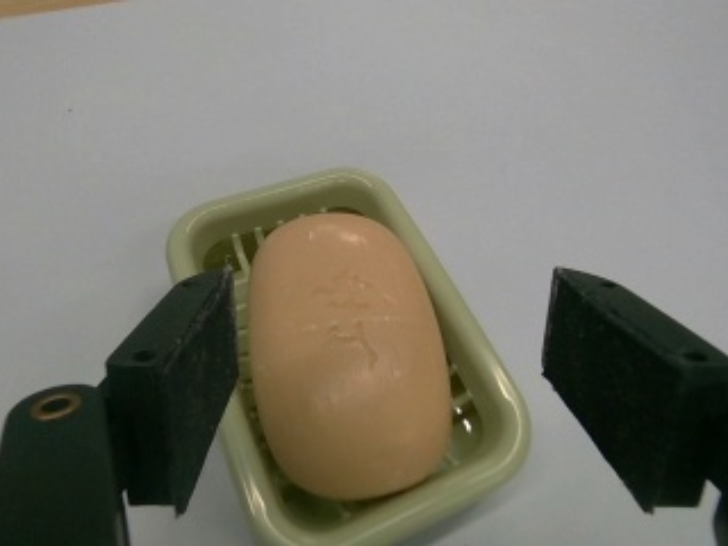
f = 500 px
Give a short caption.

Orange soap bar in a pale green dish

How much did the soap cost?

The photo can't tell me what the soap cost.

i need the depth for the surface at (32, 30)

approx. 267 millimetres

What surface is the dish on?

A plain, whitish flat surface

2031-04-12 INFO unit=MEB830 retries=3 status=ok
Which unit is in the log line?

MEB830

